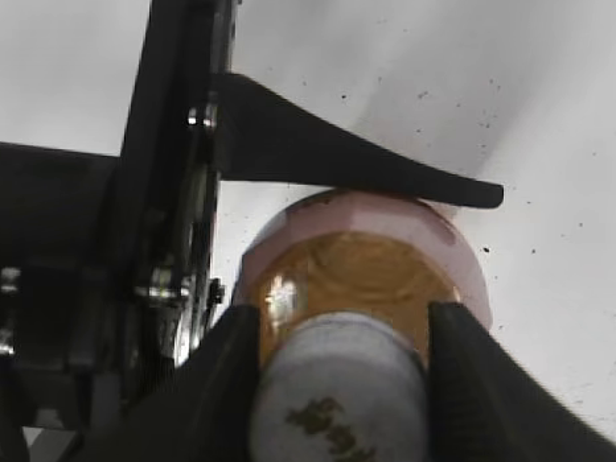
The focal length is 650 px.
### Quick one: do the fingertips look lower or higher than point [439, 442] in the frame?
higher

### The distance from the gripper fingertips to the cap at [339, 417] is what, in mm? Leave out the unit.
27

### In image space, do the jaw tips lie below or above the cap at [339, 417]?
above

